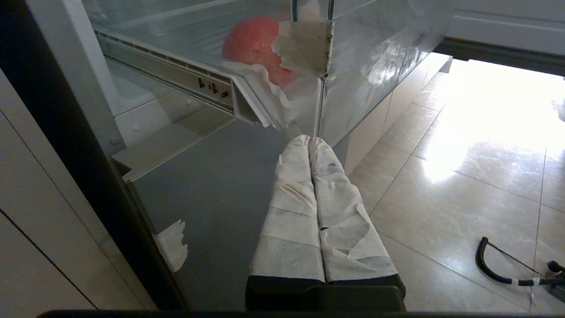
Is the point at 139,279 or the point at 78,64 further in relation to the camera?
the point at 139,279

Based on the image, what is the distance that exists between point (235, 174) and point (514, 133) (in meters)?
2.02

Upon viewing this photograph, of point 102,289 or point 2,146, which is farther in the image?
point 102,289

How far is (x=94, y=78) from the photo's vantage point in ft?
0.99

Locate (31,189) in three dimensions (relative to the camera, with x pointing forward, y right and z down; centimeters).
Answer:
(31.8, -28.3, 3.0)

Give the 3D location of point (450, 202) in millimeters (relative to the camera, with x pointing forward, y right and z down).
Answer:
(1360, 796, 193)

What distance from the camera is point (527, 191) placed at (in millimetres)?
1399

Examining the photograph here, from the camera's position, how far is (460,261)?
1130mm

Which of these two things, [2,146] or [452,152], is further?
[452,152]

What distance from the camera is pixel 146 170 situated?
327 mm

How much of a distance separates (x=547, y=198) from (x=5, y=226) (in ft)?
6.20

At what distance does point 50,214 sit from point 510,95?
270.3cm

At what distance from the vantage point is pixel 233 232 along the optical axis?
51.5 cm

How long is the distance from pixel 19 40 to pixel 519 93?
2758mm

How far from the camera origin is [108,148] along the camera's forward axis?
1.129 ft

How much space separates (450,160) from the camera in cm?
158.5

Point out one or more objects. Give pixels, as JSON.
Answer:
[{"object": "black cable", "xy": [481, 259]}]

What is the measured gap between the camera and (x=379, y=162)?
5.208ft
